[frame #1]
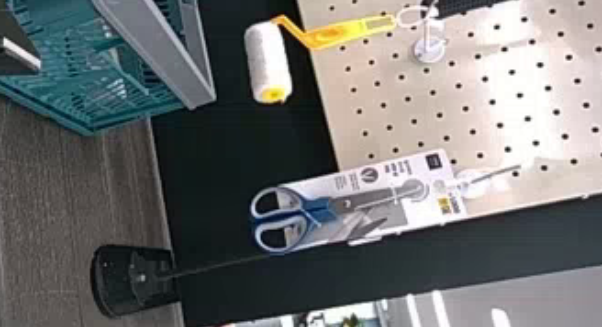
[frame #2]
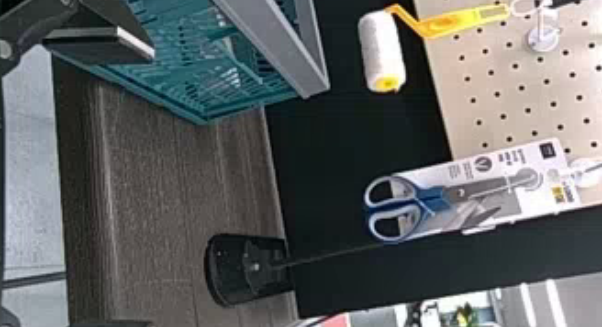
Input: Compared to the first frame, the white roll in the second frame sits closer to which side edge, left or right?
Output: right
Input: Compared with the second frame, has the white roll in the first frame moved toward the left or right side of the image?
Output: left
